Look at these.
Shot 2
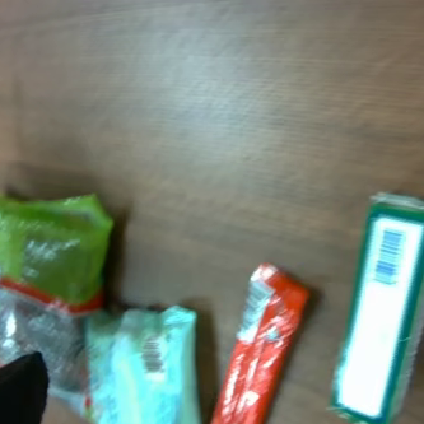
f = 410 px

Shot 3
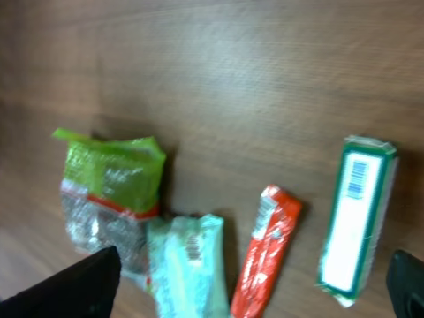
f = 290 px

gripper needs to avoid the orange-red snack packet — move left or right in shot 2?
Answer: Left
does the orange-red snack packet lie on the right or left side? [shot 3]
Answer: Right
